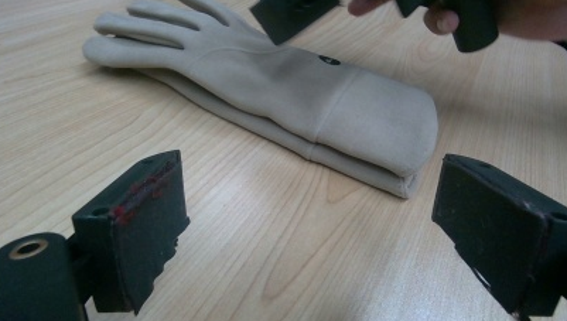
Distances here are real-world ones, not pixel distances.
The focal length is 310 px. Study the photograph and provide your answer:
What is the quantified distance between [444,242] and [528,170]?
0.095 meters

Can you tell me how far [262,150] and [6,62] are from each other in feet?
0.675

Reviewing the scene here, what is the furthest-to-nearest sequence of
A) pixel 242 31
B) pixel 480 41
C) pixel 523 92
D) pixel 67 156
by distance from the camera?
pixel 523 92 > pixel 242 31 > pixel 480 41 > pixel 67 156

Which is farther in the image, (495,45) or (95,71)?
(495,45)

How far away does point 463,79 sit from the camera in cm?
27.2

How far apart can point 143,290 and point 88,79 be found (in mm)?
201

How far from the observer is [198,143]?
182mm

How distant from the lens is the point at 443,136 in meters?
0.210

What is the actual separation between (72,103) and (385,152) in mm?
196

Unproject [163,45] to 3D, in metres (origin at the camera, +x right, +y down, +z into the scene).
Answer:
(-0.082, -0.078, 0.208)

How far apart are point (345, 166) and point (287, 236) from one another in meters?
0.055

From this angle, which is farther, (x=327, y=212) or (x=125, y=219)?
(x=327, y=212)

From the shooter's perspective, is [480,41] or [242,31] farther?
[242,31]

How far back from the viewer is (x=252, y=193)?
0.525 feet

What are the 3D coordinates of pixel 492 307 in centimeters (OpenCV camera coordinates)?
(8.8, 6.2, 12.9)

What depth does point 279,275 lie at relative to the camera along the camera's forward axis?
0.427ft

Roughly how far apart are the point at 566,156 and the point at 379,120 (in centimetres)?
14.6

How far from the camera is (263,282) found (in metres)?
0.128

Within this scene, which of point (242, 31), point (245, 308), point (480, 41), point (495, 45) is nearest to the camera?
point (245, 308)

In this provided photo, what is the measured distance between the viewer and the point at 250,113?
192 mm

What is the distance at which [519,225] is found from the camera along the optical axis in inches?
2.62

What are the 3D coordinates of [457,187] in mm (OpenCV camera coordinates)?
(49, 8, 86)

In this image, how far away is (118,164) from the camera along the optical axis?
0.164 meters
